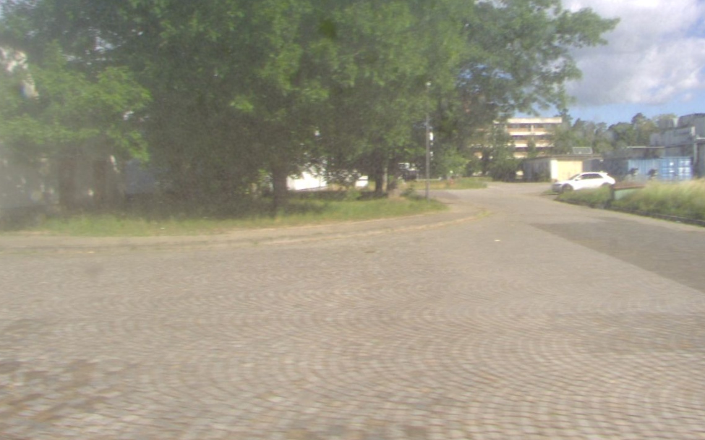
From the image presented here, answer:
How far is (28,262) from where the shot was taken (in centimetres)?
1188

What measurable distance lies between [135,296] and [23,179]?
12876 mm

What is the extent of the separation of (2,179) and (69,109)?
5196 millimetres

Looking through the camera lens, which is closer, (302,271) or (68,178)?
(302,271)

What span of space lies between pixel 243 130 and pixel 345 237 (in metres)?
6.21

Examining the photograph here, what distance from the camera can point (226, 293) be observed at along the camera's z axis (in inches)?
324

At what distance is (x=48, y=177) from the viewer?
19999 mm

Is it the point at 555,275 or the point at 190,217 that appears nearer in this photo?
the point at 555,275

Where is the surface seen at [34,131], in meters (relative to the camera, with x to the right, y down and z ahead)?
(-6.80, -1.85, 13.54)

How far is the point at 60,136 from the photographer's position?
13.6 m

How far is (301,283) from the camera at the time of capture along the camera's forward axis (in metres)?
8.96

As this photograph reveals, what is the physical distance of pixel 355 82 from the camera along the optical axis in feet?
50.5

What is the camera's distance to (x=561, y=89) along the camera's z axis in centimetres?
2799

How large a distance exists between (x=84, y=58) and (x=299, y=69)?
5162 mm

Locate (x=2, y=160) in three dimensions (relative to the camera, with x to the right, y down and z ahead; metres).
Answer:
(-9.80, -1.62, 17.78)

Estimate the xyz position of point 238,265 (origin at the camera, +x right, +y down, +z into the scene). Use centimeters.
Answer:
(-200, 76, 1106)

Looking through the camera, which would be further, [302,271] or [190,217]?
[190,217]

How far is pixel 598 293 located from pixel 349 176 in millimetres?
24286

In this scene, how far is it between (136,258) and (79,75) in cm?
525

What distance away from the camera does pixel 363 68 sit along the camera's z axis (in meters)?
14.8

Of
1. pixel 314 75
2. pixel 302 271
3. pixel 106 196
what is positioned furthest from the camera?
pixel 106 196

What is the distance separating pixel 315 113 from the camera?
1599cm

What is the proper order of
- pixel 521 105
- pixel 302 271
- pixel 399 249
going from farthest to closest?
pixel 521 105, pixel 399 249, pixel 302 271
